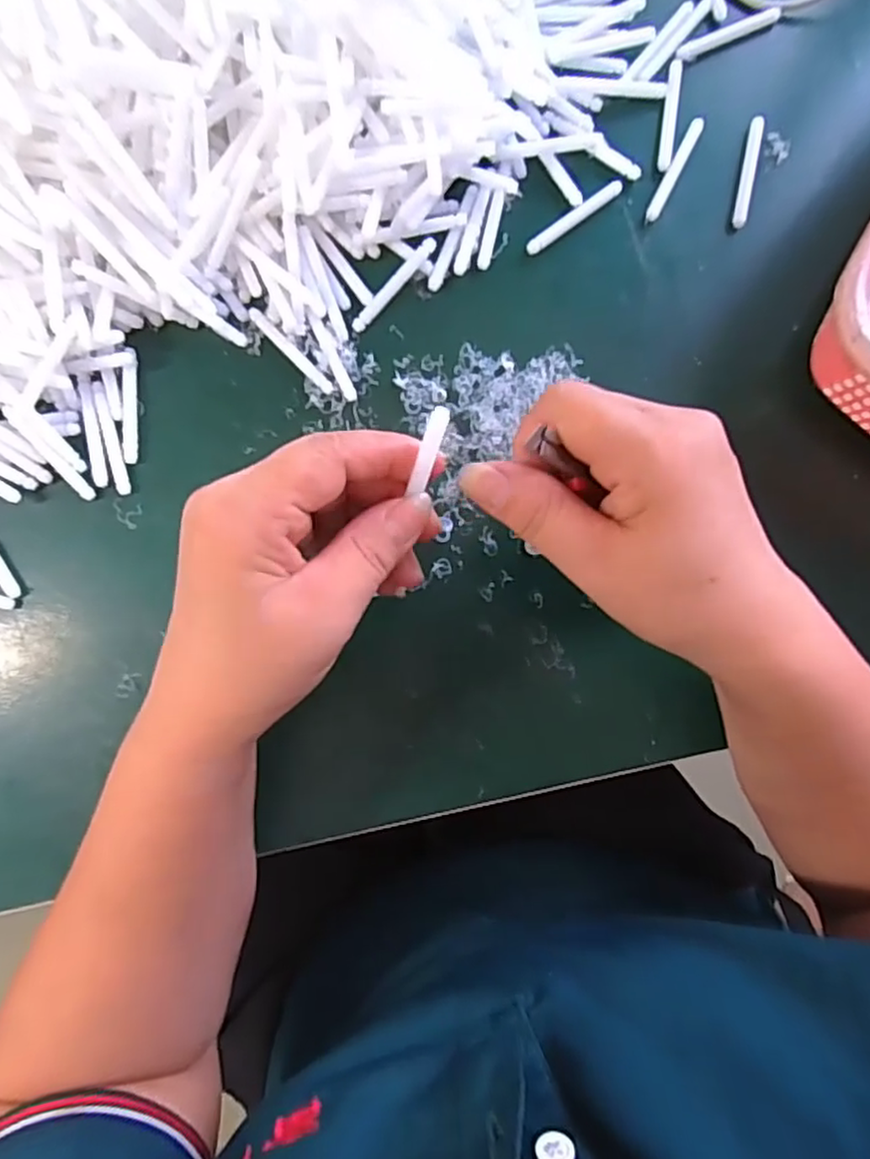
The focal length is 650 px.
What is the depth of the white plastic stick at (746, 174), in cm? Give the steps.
Endpoints: (759, 115), (737, 230)
Physical size ≈ 6.1 cm
Apparent size = √((759 − 737)² + (230 − 115)²) = 117 px
Depth = focal length × physical size / apparent size = 650 × 6.1 / 117 = 33.9 cm
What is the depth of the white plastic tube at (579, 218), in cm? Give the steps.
Endpoints: (526, 253), (622, 183)
Physical size ≈ 6.2 cm
Apparent size = √((622 − 526)² + (253 − 183)²) = 119 px
Depth = focal length × physical size / apparent size = 650 × 6.2 / 119 = 33.9 cm
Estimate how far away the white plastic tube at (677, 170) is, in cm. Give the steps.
Endpoints: (700, 117), (647, 224)
Physical size ≈ 6.2 cm
Apparent size = √((700 − 647)² + (224 − 117)²) = 119 px
Depth = focal length × physical size / apparent size = 650 × 6.2 / 119 = 33.9 cm
